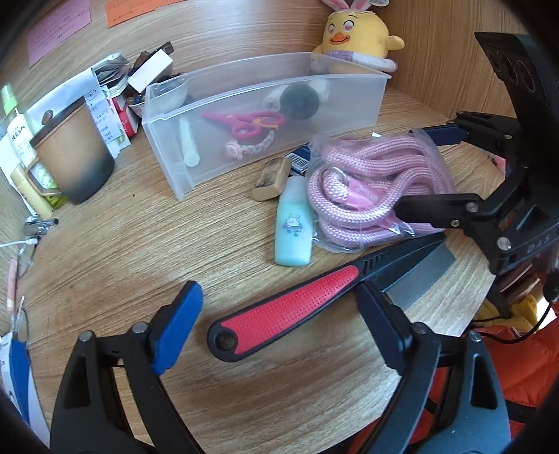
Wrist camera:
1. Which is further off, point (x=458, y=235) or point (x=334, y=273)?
point (x=458, y=235)
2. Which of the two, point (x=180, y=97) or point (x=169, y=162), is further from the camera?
point (x=180, y=97)
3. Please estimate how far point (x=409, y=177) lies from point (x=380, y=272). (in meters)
around 0.066 meters
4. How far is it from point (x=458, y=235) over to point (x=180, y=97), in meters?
around 0.351 meters
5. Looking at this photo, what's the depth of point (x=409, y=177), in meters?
around 0.121 meters
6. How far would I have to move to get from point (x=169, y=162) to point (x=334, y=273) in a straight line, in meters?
around 0.139 meters
